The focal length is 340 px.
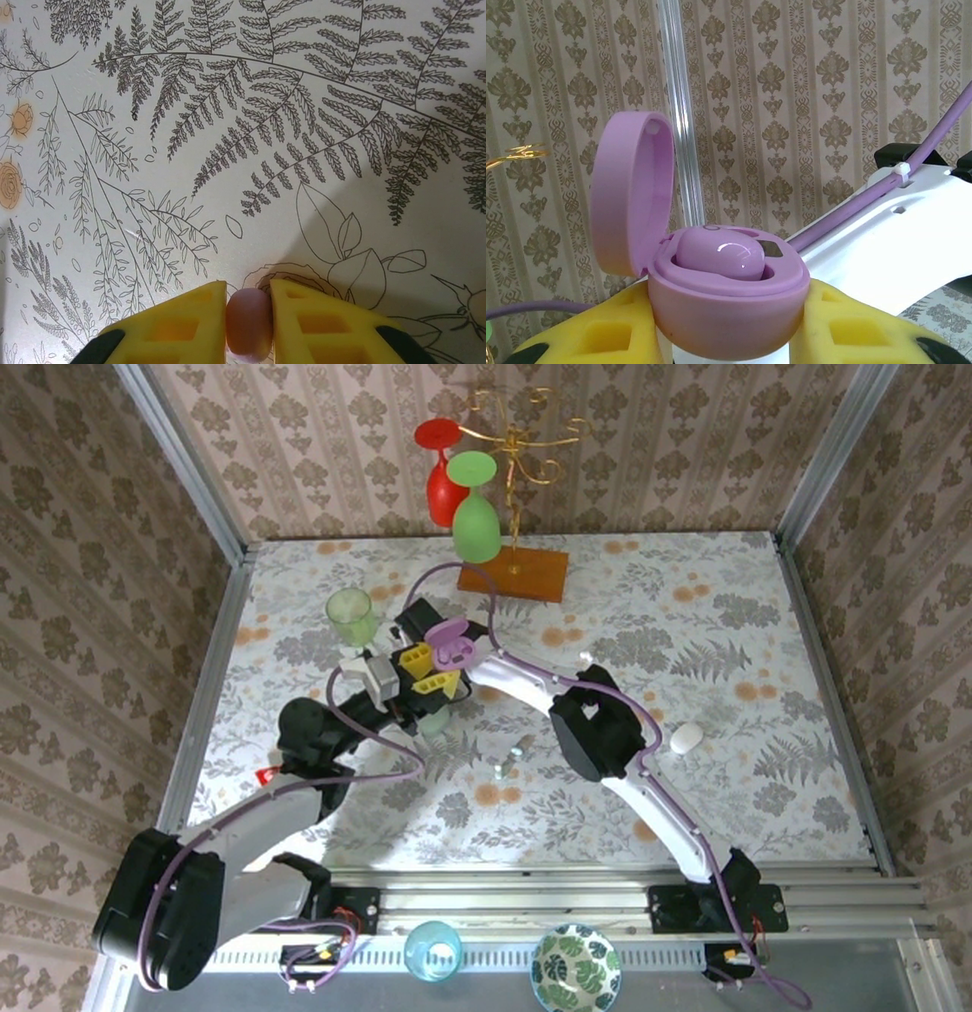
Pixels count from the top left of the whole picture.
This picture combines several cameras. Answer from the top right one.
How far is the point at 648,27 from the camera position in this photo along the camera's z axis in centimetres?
82.7

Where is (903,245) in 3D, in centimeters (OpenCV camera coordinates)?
(8.6, 3.2, 16.8)

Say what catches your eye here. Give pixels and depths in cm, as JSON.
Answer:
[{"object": "open case", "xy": [726, 309], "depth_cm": 6.5}]

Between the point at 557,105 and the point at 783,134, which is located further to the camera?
the point at 783,134

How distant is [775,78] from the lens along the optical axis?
0.79 metres

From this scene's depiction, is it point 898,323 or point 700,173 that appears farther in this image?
point 700,173

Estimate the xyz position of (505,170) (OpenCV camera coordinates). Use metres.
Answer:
(-0.365, -0.019, 0.543)

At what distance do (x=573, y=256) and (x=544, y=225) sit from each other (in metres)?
0.09

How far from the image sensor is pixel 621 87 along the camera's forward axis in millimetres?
755

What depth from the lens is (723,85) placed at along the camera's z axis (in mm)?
852

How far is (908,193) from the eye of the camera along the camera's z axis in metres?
0.18

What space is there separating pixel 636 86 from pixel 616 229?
0.79 meters

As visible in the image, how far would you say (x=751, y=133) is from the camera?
33.17 inches

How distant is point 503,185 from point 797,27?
2.139 feet

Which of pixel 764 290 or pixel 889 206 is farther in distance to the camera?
pixel 889 206

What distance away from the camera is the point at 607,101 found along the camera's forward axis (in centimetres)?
72.1

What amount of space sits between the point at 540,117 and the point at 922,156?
608 millimetres

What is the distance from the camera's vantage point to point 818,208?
2.621ft
